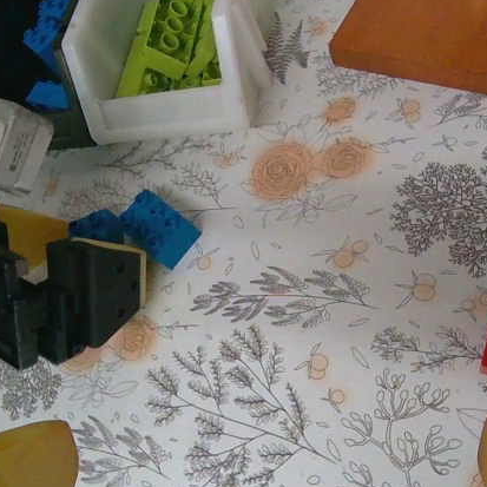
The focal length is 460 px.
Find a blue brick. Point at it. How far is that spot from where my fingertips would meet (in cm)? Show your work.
Where the fingertips would meet: at (278, 441), depth ≈ 9.3 cm
Blue brick: at (152, 224), depth ≈ 29.2 cm
Ahead = object depth - fingertip depth = 29.2 - 9.3 = 19.9 cm
Right of the fingertips ≈ -7.7 cm
Down from the fingertips ≈ -6.2 cm
Total distance = √(ahead² + right² + down²) = √(19.9² + (-7.7)² + (-6.2)²) = 22.2 cm
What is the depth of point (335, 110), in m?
0.304
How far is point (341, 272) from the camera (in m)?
0.260
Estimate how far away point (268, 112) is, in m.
0.323
